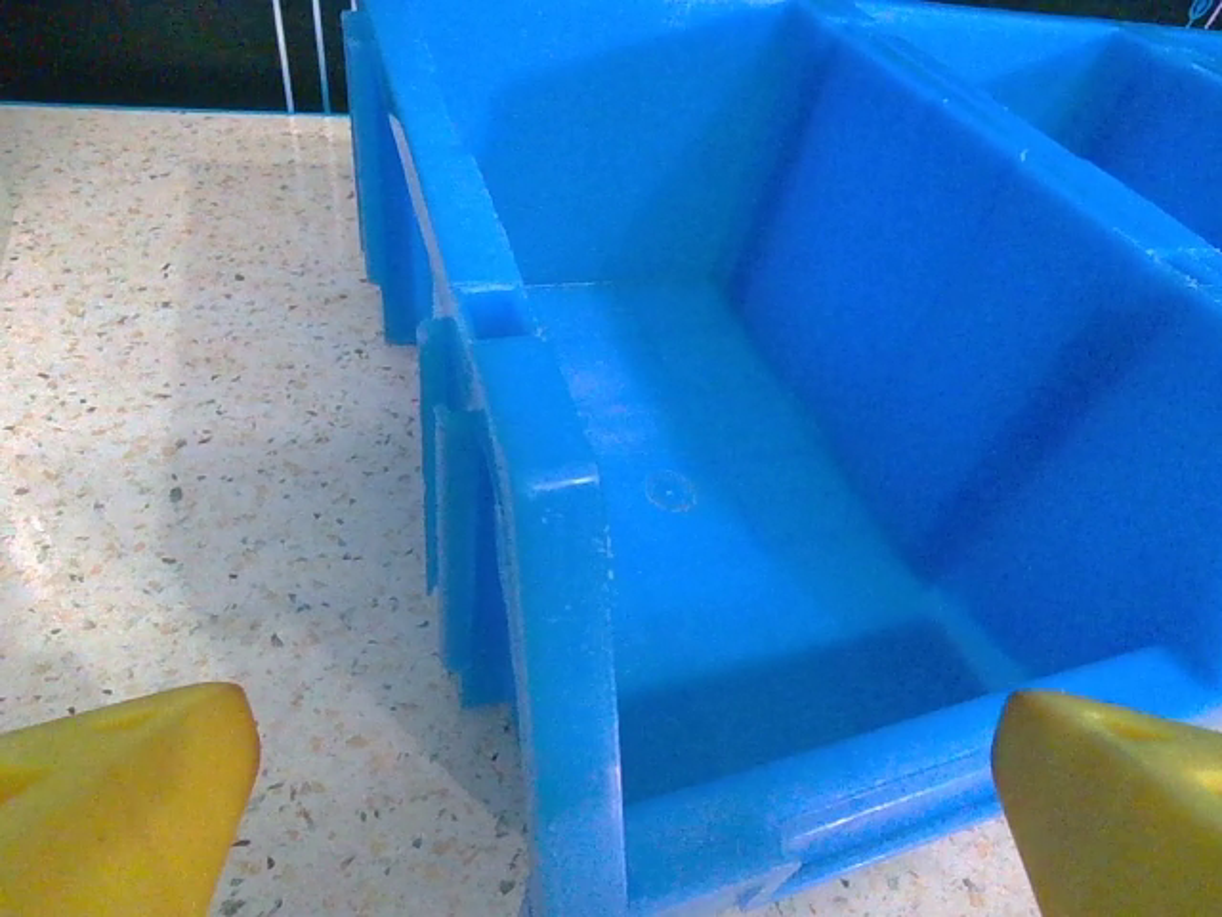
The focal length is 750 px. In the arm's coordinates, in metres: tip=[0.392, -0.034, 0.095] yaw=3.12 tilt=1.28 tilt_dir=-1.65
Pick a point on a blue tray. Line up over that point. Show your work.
Blue tray: at (812, 316)
Going straight down, the gripper lands at: (620, 732)
Error right in the picture ~ 0.074 m
Error up in the picture ~ 0.178 m
Picture right, in the arm's axes = (cos(yaw), sin(yaw)) = (cos(3.12), sin(3.12)) = (-1.000, 0.022)
Picture up, in the arm's axes = (-sin(yaw), cos(yaw)) = (-0.022, -1.000)
Move = error right * picture right + error up * picture up = 0.074 * (-1.000, 0.022) + 0.178 * (-0.022, -1.000) = (-0.078, -0.176) m
Goal = tip + move = (0.392, -0.034) + (-0.078, -0.176) = (0.314, -0.210) m
Length of the move = sqrt((-0.078)**2 + (-0.176)**2) = 0.193 m
Lined up before the move (within 0.02 m)? 0.193 >= 0.02, so no
